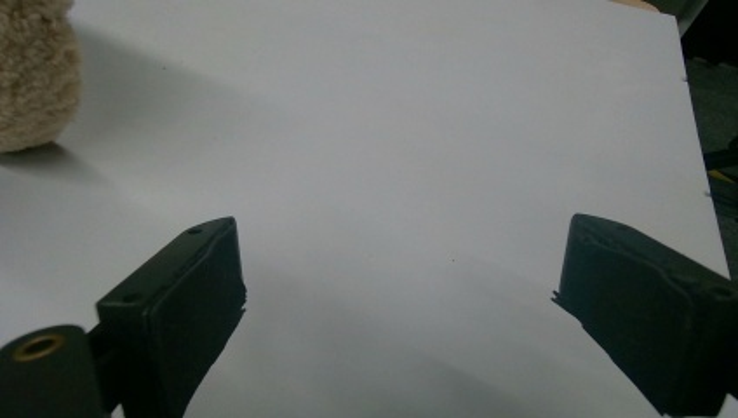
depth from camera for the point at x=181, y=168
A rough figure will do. 17 cm
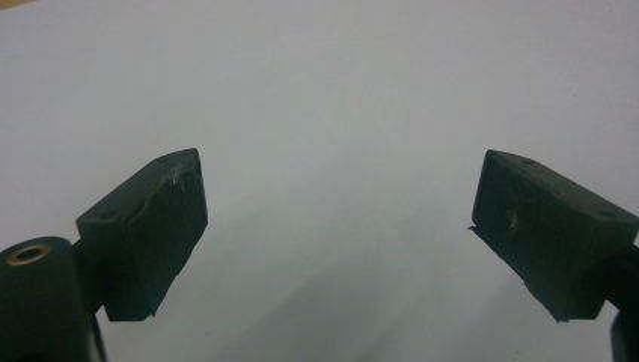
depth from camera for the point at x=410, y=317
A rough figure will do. 12 cm
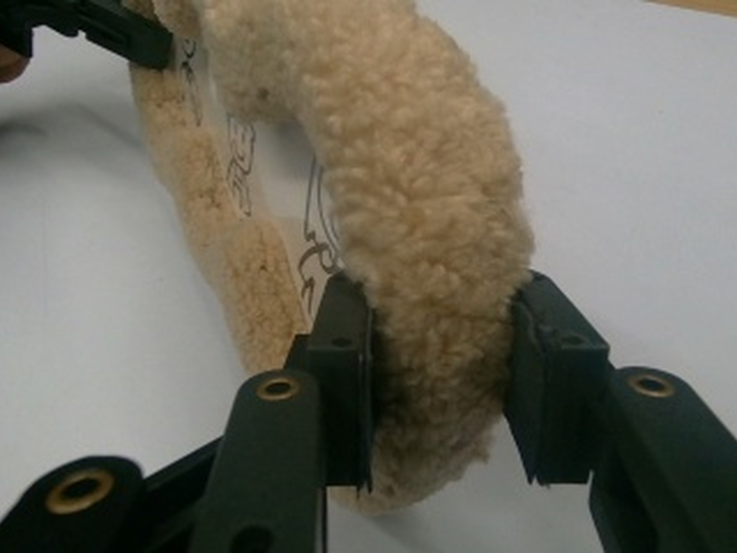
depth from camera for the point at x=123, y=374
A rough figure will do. 19 cm
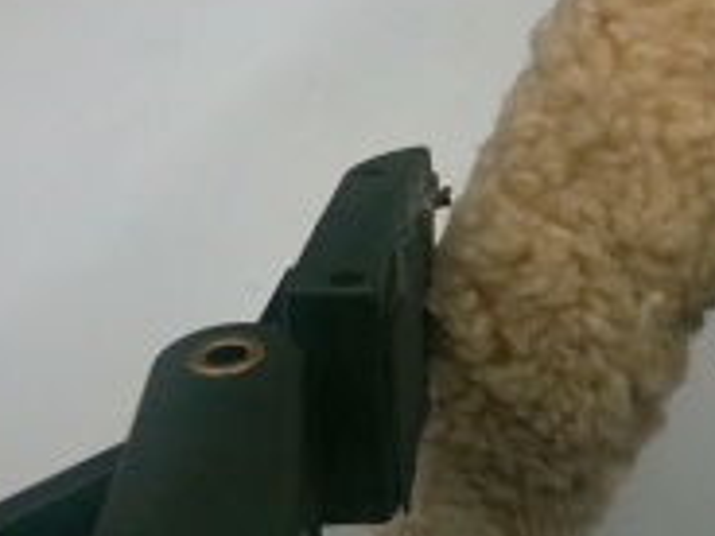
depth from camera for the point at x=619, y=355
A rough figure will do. 9 cm
